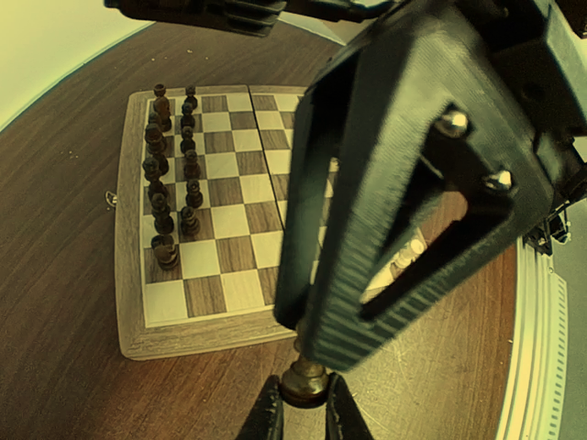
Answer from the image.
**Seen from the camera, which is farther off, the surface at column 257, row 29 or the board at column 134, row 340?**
The board at column 134, row 340.

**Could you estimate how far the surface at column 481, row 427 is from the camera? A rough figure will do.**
237 mm.

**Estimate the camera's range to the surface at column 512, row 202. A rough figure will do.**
66 mm.

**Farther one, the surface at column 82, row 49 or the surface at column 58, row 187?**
The surface at column 82, row 49.

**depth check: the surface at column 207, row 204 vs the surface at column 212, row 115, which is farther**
The surface at column 212, row 115.

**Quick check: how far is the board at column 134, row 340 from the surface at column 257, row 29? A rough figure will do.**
210 mm.

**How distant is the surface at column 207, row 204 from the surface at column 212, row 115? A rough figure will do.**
116 mm.

